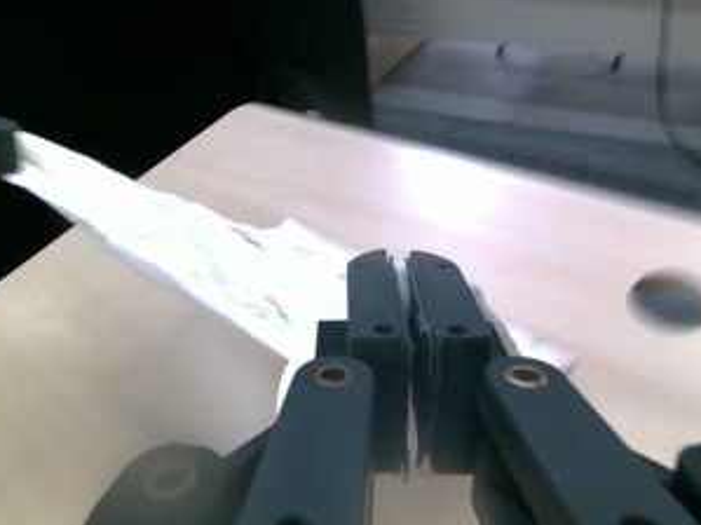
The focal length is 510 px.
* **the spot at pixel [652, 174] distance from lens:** 1.4 m.
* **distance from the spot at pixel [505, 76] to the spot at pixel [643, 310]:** 1.7 m.
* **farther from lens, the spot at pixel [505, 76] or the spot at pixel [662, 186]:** The spot at pixel [505, 76].
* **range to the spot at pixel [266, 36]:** 1.3 m.
